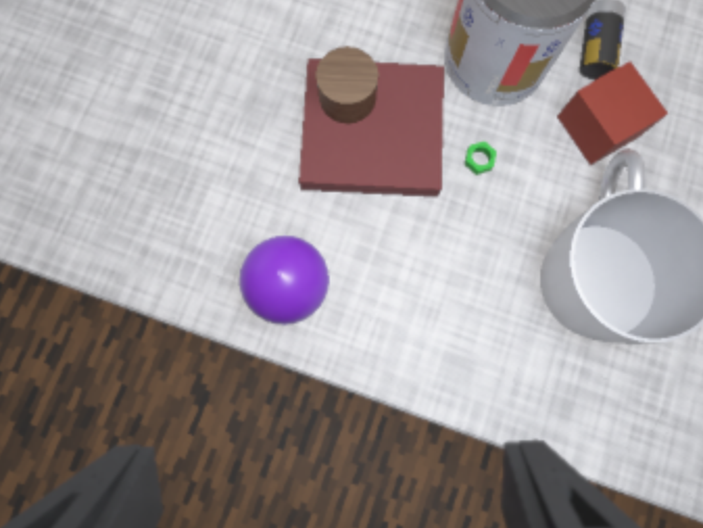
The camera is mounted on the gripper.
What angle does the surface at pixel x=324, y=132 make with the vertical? 89°
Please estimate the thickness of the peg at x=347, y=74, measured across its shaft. 3.9 cm
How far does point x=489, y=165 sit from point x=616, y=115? 8.5 cm
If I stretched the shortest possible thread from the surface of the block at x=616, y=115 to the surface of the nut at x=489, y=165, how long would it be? 5.5 cm
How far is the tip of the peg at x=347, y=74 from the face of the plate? 3.2 cm
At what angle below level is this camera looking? 81°
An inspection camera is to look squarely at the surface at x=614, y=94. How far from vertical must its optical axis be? 0°
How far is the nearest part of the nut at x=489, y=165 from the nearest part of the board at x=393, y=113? 1.7 cm
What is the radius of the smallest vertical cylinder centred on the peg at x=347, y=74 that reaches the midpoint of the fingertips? 19.7 cm
